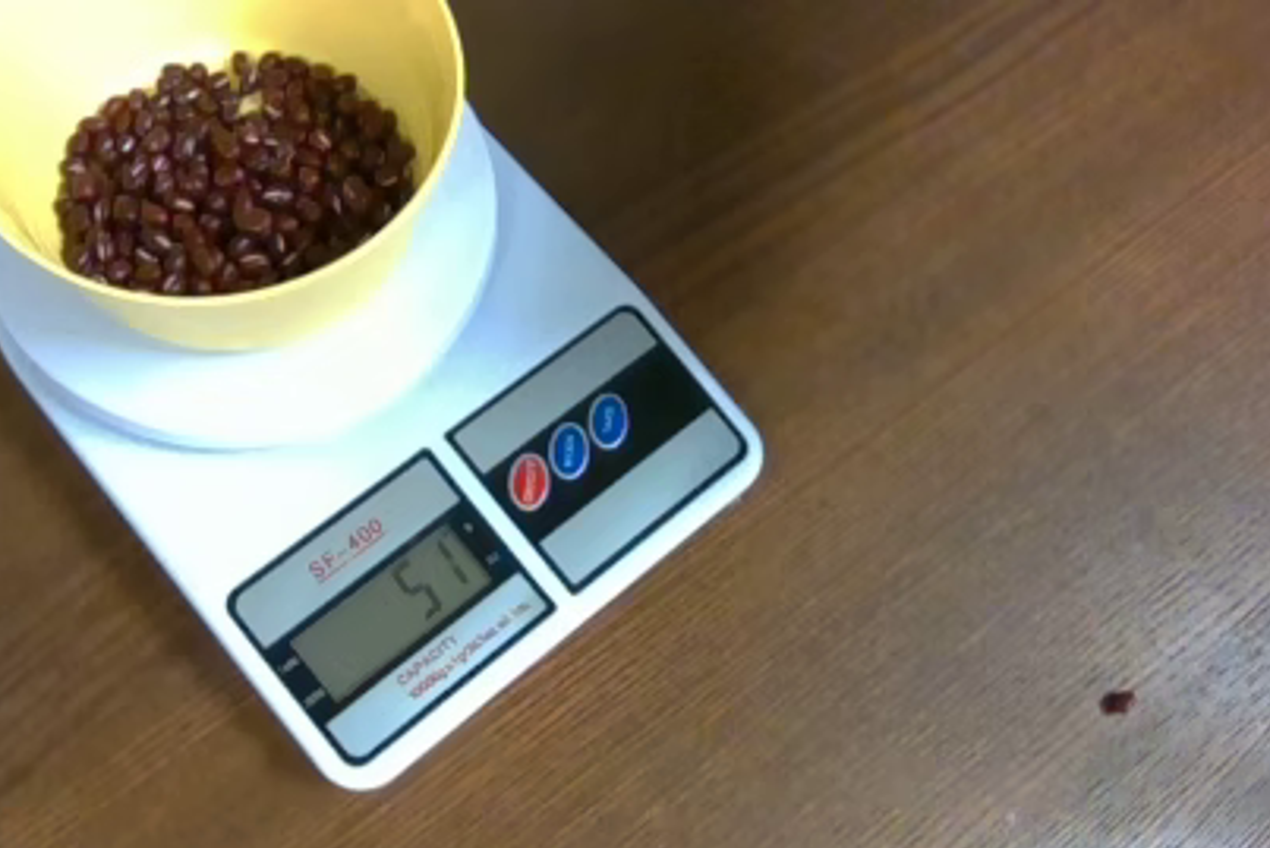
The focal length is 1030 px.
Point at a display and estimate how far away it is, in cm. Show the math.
Pixel: (430, 581)
Opposite edges: (313, 671), (469, 553)
Apparent span = √((469 - 313)² + (671 - 553)²) = 196 px
Physical span ≈ 5.1 cm
Distance = focal length × physical span / apparent span = 1030 × 5.1 / 196 = 26.8 cm
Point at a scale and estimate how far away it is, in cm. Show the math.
Pixel: (401, 487)
Opposite edges: (142, 536), (553, 202)
Apparent span = √((553 - 142)² + (536 - 202)²) = 530 px
Physical span ≈ 15.1 cm
Distance = focal length × physical span / apparent span = 1030 × 15.1 / 530 = 29.3 cm
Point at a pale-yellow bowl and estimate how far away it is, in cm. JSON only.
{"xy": [45, 58], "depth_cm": 25.6}
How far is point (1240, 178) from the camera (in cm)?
34.3
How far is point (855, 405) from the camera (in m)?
0.312
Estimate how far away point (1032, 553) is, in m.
0.301
